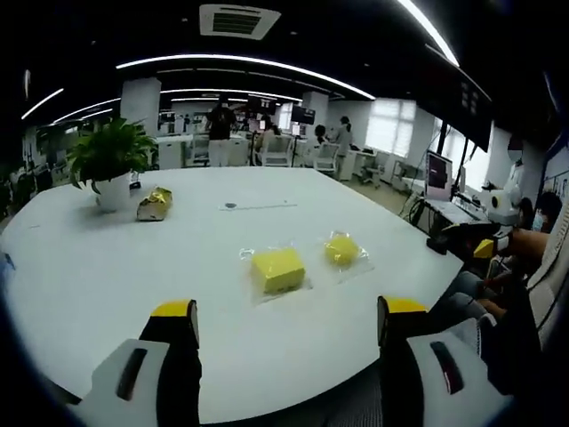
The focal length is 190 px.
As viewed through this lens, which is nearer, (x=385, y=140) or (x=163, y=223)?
(x=163, y=223)

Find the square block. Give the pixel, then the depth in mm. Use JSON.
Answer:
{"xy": [278, 269], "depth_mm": 336}

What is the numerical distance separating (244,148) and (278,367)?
331.5 centimetres

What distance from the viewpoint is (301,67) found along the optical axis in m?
3.539

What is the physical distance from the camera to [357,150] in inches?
173.70

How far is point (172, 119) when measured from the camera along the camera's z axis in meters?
4.462

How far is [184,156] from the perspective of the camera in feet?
9.158

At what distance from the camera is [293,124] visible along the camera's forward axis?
367.7 cm

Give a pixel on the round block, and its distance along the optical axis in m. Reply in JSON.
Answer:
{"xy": [342, 250], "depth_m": 0.420}

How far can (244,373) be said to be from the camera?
18.3 centimetres

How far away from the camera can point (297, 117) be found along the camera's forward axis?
3.524 meters

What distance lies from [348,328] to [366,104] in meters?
6.427

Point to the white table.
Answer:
[107, 267]

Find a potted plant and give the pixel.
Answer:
(111,160)

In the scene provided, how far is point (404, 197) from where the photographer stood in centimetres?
407.5

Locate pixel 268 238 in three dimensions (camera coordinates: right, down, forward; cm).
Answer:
(-5.1, 6.6, 49.2)

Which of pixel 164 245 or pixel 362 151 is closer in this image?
pixel 164 245

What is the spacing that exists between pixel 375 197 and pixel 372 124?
2.820m

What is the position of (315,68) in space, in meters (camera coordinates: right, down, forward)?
(0.673, -3.645, 3.647)

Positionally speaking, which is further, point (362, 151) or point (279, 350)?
point (362, 151)

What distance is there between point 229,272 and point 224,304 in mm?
82
